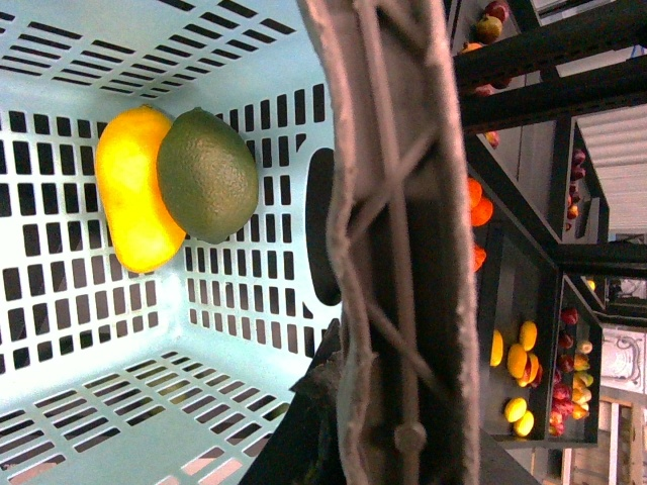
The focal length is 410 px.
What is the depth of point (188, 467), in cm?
22.1
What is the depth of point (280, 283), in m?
0.29
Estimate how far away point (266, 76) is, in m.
0.25
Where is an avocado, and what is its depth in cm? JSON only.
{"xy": [208, 173], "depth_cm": 24.8}
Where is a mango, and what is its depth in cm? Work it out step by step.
Location: (136, 192)
Edge pixels: (128, 110), (149, 272)
Size in the image = sqrt((149 - 128)**2 + (272 - 110)**2) = 163 px
Real size ~ 10.9 cm
Depth = focal length * real size / size in the image = 410 * 10.9 / 163 = 27.4 cm
